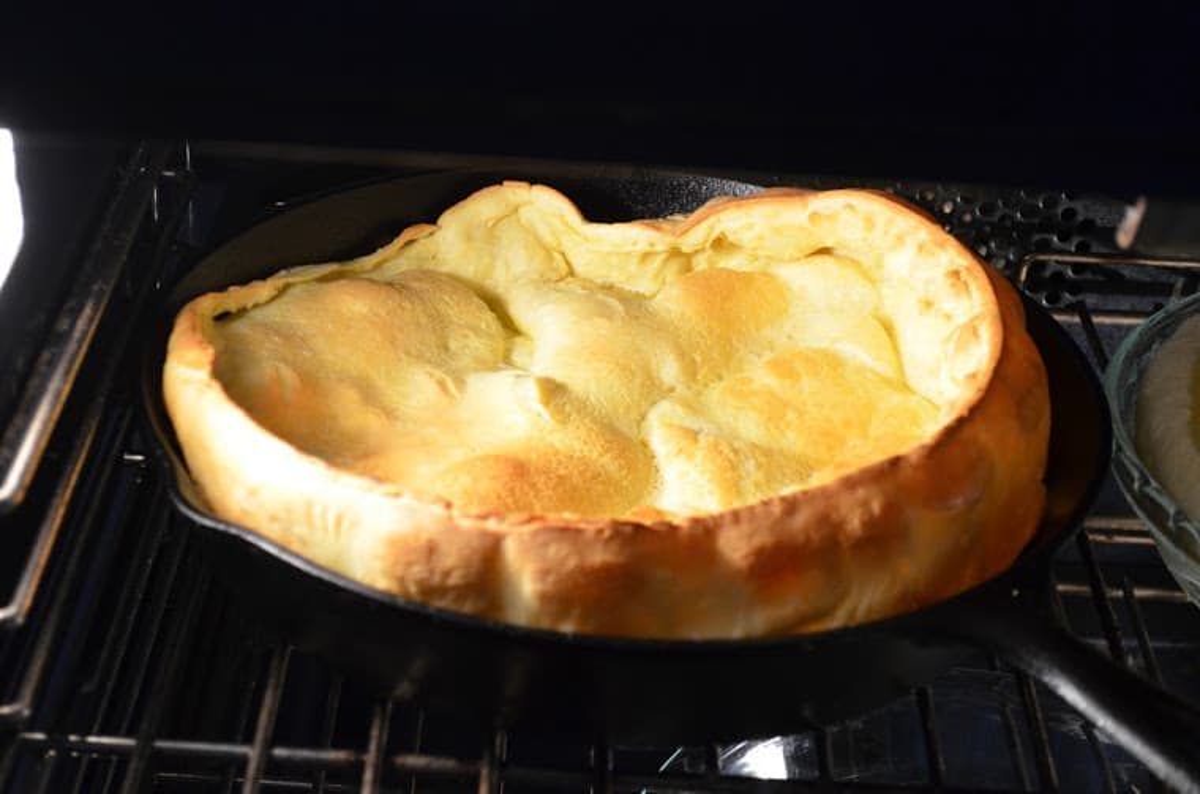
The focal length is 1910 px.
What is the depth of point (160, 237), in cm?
70.6
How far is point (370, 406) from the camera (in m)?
0.638
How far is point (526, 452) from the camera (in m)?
0.611
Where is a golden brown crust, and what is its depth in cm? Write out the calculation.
Location: (651, 543)
Edges: (202, 486), (1049, 417)
Apparent size = √((1049 − 202)² + (486 − 417)²) = 850 px
Physical size ≈ 25.5 cm
Depth = focal length × physical size / apparent size = 1910 × 25.5 / 850 = 57.3 cm
